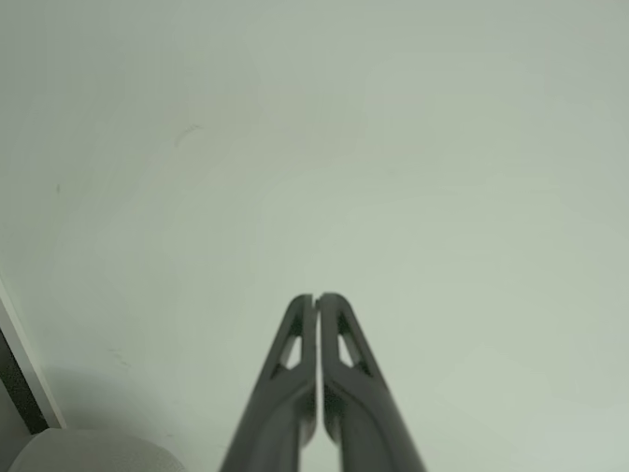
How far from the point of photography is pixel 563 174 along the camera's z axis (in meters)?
0.568

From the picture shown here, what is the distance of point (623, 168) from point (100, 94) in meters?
0.627

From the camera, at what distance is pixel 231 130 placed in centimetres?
54.2

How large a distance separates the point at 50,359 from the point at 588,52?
33.84 inches

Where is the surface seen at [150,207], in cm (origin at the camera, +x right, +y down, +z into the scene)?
(-21.2, -3.6, 58.8)

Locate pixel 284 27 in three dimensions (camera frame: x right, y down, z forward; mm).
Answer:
(-32, -217, 490)

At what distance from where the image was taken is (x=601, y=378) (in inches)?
28.51

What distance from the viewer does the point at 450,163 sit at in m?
0.564

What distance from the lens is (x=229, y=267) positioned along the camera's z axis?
634mm

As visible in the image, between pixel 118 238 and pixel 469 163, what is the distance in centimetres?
46.5

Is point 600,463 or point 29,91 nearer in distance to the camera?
point 29,91

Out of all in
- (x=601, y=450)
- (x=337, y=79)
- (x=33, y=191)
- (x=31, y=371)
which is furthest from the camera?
(x=601, y=450)

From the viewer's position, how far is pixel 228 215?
595mm

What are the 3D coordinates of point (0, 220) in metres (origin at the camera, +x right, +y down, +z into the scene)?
(-0.420, -0.022, 0.595)

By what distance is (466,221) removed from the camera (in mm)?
601

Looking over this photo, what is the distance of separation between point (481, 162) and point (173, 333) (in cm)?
50.2

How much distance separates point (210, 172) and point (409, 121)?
9.66 inches

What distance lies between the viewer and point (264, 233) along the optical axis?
608 mm

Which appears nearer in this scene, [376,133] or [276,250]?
[376,133]

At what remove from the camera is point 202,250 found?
620 mm

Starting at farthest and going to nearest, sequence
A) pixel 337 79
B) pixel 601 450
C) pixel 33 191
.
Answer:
1. pixel 601 450
2. pixel 33 191
3. pixel 337 79

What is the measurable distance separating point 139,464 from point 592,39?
0.777 metres

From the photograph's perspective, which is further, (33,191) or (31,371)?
(31,371)
